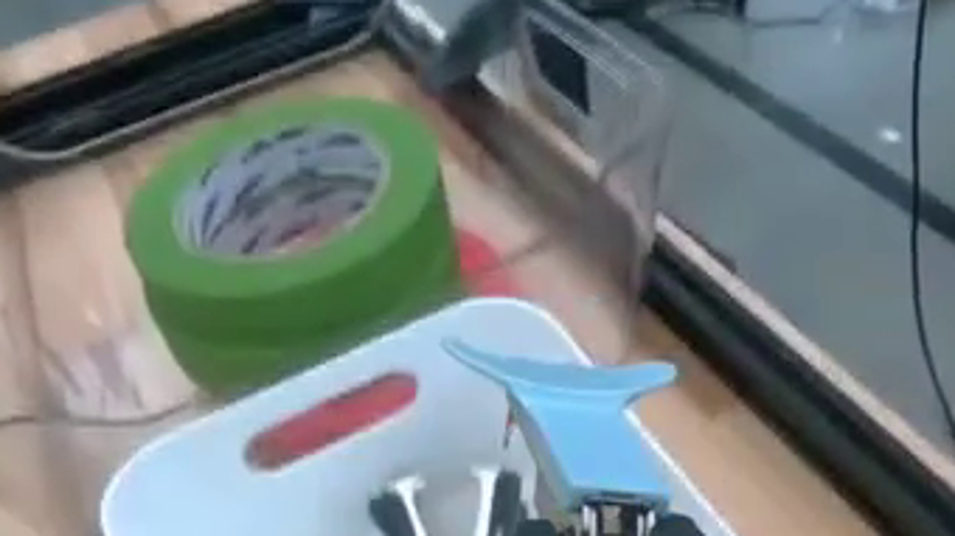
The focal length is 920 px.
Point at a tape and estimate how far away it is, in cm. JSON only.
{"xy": [259, 282], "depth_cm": 30.5}
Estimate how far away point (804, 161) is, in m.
1.804
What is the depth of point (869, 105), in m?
1.892
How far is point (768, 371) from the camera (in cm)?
33.2
